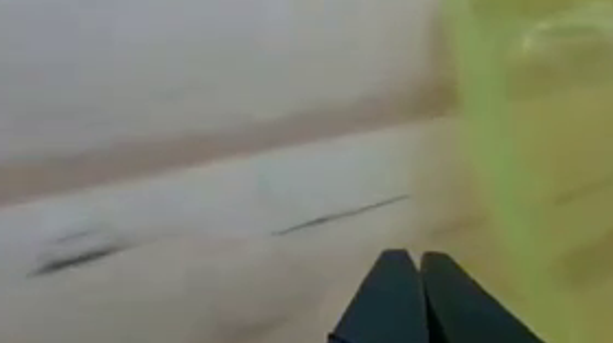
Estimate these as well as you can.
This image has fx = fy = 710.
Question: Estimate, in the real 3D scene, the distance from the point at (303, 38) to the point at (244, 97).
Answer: Approximately 1.8 centimetres.

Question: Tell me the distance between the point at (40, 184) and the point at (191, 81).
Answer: Approximately 3.3 centimetres.

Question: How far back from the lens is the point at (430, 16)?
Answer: Approximately 15.1 centimetres.

